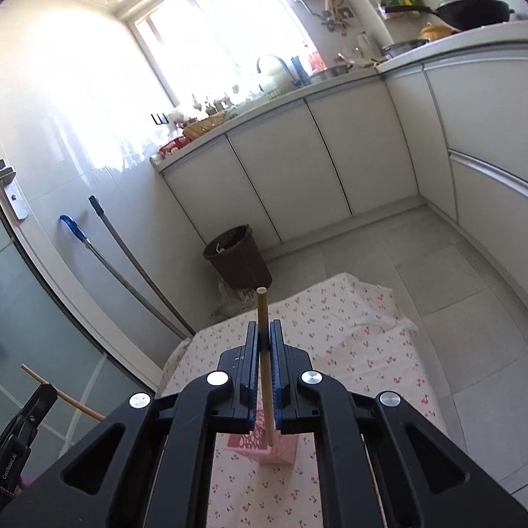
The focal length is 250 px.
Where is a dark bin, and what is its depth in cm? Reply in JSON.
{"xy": [233, 254], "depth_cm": 109.6}
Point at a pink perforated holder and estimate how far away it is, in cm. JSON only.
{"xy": [254, 451], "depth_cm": 27.8}
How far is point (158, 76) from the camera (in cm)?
138.1
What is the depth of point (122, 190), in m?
0.90
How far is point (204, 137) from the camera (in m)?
1.06
